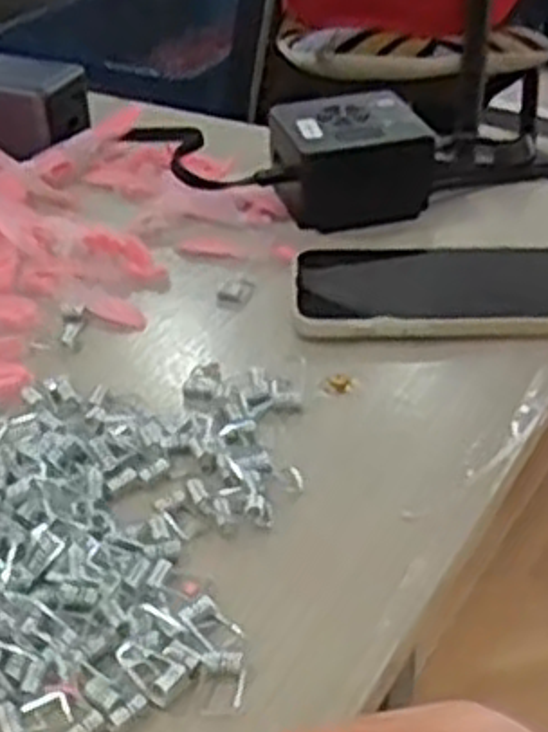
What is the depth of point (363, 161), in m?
0.596
